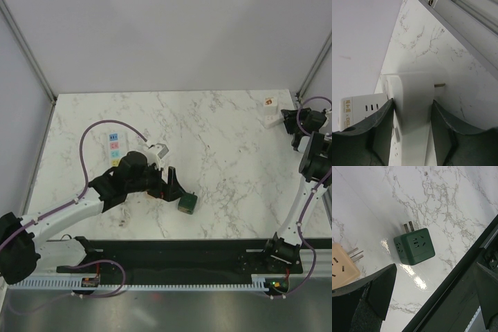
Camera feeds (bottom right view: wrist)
In the left-right direction, the green cube adapter located at (414, 245) is displaced from the claw by 0.035 meters to the left.
The beige adapter located at (336, 266) lies roughly 0.130 meters from the fingertips.
The distance from the fingertips to the black rail located at (461, 280) is 0.240 meters.
